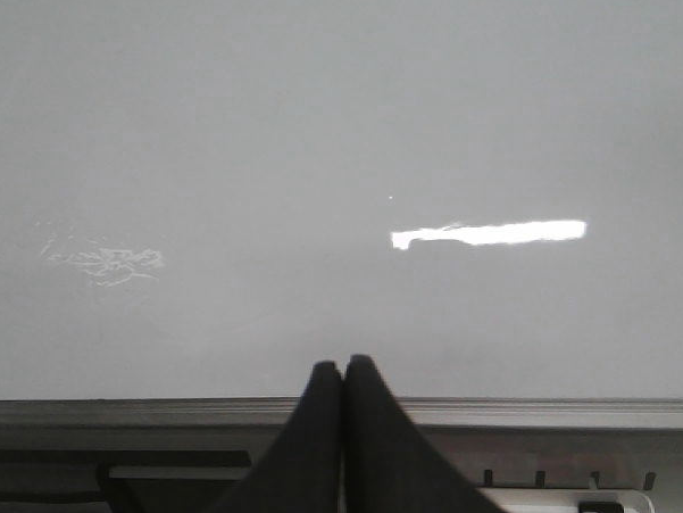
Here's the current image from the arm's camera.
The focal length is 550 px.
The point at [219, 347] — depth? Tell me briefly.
Roughly 38.1 cm from the viewpoint.
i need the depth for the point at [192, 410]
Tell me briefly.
Depth: 38.3 cm.
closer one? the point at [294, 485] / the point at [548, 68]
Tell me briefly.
The point at [294, 485] is nearer the lens.
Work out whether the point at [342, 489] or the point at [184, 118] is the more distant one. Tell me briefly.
The point at [184, 118], by depth.
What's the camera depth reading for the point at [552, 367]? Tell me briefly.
Close to 34.3 cm.
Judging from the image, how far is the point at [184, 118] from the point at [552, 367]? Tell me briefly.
Looks like 28.8 cm.
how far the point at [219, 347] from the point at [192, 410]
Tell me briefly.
About 4.7 cm, straight-line.
